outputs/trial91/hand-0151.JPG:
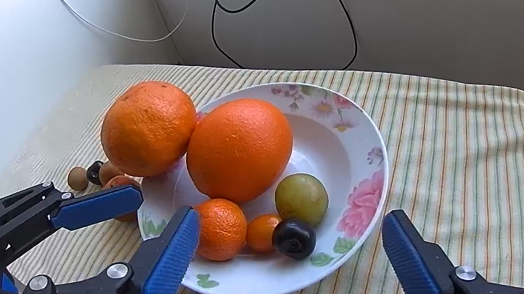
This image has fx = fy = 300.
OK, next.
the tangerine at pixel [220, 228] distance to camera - 0.16 m
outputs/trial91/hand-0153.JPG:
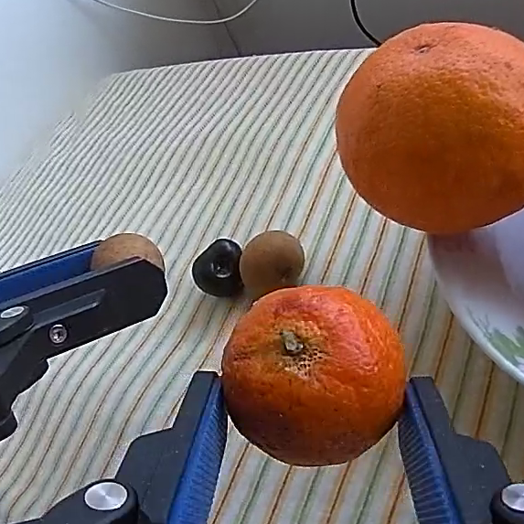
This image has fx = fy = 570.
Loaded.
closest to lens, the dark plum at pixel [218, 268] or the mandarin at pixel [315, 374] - the mandarin
